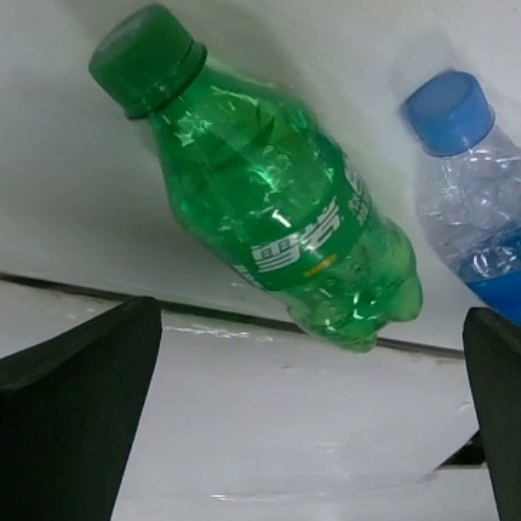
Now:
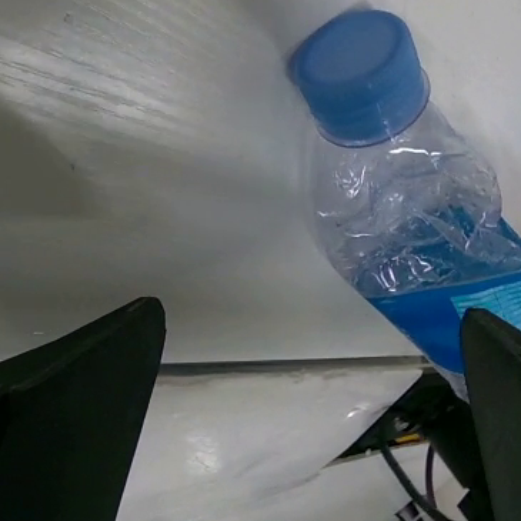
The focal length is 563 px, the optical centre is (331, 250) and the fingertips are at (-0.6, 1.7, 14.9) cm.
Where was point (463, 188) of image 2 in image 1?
out of view
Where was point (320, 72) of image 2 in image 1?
[421, 110]
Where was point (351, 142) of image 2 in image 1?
[443, 153]
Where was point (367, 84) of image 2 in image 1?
[450, 115]
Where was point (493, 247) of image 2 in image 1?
out of view
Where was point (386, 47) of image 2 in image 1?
[462, 92]
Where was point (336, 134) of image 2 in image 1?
[433, 149]
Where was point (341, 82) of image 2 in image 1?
[434, 114]
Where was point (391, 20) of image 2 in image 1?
[466, 76]
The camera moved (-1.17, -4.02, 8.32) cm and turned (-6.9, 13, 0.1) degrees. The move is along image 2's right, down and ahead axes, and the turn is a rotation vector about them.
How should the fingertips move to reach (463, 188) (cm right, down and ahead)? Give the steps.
Match in image 1: out of view, so can't triangulate
Depth by eye ≈ 19.7 cm
Right of the camera = (x - centre x) × depth / focal length = (463 - 331) × 19.7 / 563 = 4.6 cm
Down from the camera = (y - centre y) × depth / focal length = (188 - 250) × 19.7 / 563 = -2.2 cm
Offset = (right, down, depth) - fingertips = (4.6, -2.2, 19.7) - (-0.6, 1.7, 14.9) = (5.2, -3.9, 4.8) cm
If I closed now, would that point be between the fingertips? no
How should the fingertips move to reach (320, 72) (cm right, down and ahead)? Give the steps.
Match in image 1: (421, 110)
Lens distortion: small
Corrected for the turn = (421, 110) rotated by (6.9, -13, -0.1) degrees = (293, 37)
Disparity in y = 37 - 72 = -35 px
Pixels from centre = 37 - 250 = -213 px
Depth = (focal length × move down - pixels from centre × move ahead) / disparity = (563 × (-4.02) - (-213) × 8.32) / (-35) = (-2263.26 - (-1772.16)) / (-35) = -491.1 / (-35) = 14.0 cm
Right of the camera = (x - centre x) × depth / focal length = (320 - 331) × 14.0 / 563 = -0.3 cm
Down from the camera = (y - centre y) × depth / focal length = (72 - 250) × 14.0 / 563 = -4.4 cm
Offset = (right, down, depth) - fingertips = (-0.3, -4.4, 14.0) - (-0.6, 1.7, 14.9) = (0.3, -6.1, -0.9) cm
If I closed now, would that point be between the fingertips? no
